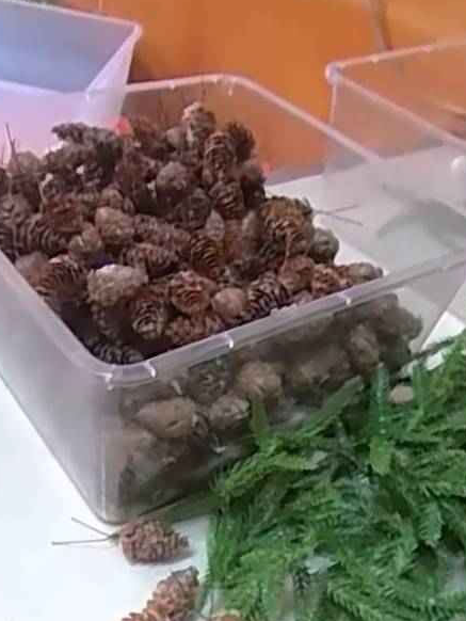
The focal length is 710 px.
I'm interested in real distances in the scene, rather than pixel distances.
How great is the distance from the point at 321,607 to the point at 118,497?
12.8 cm

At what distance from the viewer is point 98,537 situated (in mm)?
398

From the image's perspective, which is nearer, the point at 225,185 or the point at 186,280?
the point at 186,280

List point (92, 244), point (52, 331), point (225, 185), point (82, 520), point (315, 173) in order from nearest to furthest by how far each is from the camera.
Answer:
1. point (52, 331)
2. point (82, 520)
3. point (92, 244)
4. point (225, 185)
5. point (315, 173)

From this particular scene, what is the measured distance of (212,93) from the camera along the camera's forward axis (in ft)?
1.991

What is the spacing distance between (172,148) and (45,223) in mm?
145

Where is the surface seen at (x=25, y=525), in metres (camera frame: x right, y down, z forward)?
(-0.121, 0.125, 0.401)

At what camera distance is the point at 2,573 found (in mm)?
378

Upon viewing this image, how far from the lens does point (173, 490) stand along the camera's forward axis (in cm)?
43.5

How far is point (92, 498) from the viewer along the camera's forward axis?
410mm

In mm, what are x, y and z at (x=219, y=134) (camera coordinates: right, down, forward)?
(-11, -130, 540)

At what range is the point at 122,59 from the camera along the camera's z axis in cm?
97.6

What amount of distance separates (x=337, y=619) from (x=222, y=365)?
0.153 m

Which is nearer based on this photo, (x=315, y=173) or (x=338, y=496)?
(x=338, y=496)

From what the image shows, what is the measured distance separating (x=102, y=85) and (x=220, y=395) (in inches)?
28.92

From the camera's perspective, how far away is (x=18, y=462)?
1.428ft

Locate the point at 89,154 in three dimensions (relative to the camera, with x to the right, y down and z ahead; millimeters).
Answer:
(-107, -116, 532)

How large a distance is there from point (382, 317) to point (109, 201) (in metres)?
0.202

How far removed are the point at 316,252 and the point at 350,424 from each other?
0.127 metres

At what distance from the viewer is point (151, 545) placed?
38.5 cm

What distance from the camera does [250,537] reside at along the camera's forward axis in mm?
413

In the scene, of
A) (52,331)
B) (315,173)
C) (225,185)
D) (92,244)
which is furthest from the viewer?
(315,173)

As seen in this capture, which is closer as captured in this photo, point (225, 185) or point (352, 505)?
point (352, 505)
